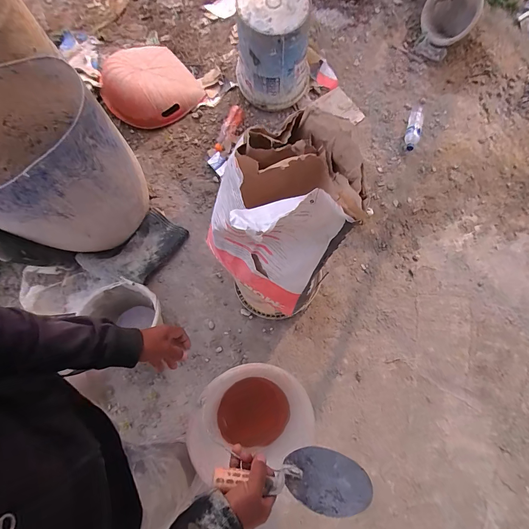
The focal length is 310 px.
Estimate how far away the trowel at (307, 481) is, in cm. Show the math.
Edges: (216, 468), (369, 504)
True span ~ 24.2 cm
Span in the image = sqrt((369 - 216)**2 + (504 - 468)**2) = 157 px
Distance = focal length * true span / span in the image = 310 * 24.2 / 157 = 47.8 cm
